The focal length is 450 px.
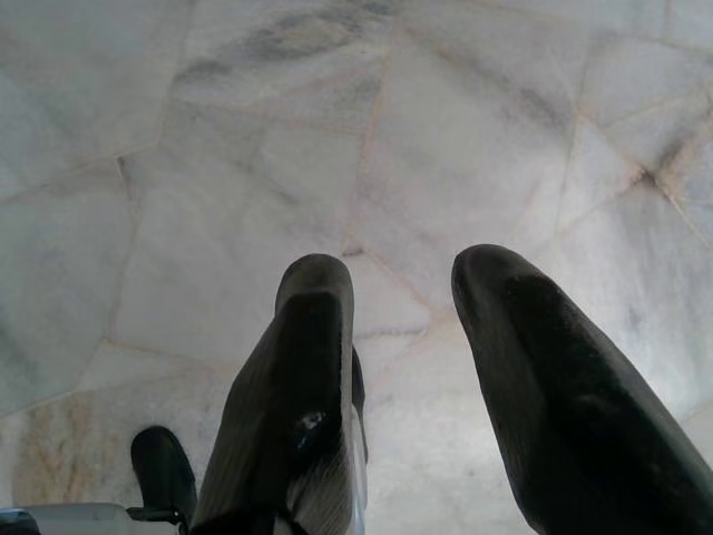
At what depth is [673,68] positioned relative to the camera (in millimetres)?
699

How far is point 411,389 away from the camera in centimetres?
64.7

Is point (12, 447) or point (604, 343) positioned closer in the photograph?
point (604, 343)

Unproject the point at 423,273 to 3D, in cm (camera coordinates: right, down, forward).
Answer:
(10.0, 1.4, 66.1)

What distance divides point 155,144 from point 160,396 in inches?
14.97

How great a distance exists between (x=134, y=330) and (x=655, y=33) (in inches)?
36.57

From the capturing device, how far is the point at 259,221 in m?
0.673

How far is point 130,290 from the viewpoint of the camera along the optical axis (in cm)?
66.6

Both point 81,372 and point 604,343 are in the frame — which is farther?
point 81,372

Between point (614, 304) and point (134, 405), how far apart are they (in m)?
0.722

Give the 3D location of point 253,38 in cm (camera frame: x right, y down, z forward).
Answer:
(-16.2, -35.8, 70.4)

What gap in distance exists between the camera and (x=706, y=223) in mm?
674

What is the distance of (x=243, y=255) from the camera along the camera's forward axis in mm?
668

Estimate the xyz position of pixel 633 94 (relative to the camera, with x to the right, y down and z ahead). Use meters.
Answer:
(0.434, -0.267, 0.694)

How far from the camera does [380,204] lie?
67.2cm

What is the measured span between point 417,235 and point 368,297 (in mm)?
117

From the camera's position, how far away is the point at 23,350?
0.661 m

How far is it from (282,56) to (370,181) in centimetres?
24.5

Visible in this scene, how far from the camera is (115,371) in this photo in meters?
0.654

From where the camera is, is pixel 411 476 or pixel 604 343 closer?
pixel 604 343

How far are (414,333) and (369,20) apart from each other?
49.4 cm
